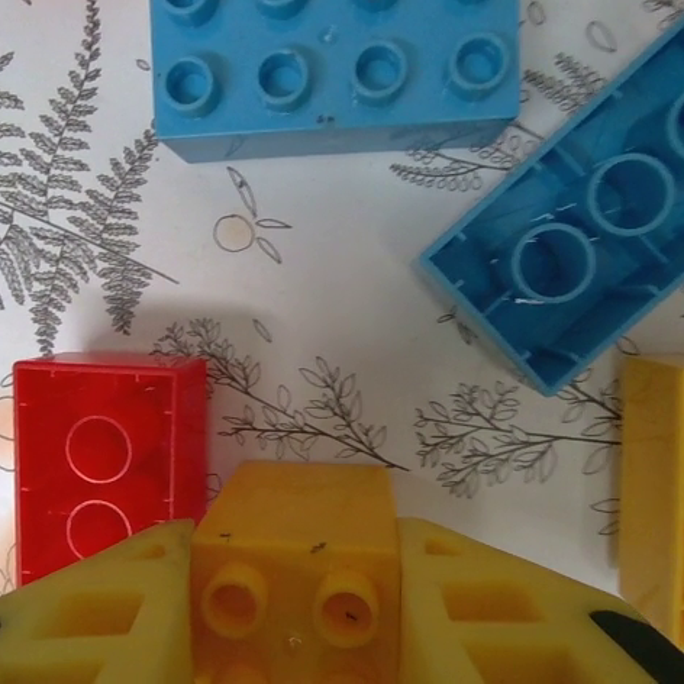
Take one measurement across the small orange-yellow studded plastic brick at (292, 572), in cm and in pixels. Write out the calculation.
Real size ≈ 2.9 cm
Opposite edges: (192, 572), (400, 572)
Size in the image = 400 − 192 = 208 px
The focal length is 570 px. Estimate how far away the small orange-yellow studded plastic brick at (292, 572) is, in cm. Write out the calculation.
Distance from the camera = focal length × real size ÷ size in the image = 570 × 2.9 ÷ 208 = 7.9 cm
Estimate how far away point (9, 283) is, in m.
0.13
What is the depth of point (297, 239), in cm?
11.9
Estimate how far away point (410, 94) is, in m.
0.10
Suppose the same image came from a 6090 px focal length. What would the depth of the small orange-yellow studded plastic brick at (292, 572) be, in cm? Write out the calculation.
Distance from the camera = focal length × real size ÷ size in the image = 6090 × 2.9 ÷ 208 = 84.9 cm
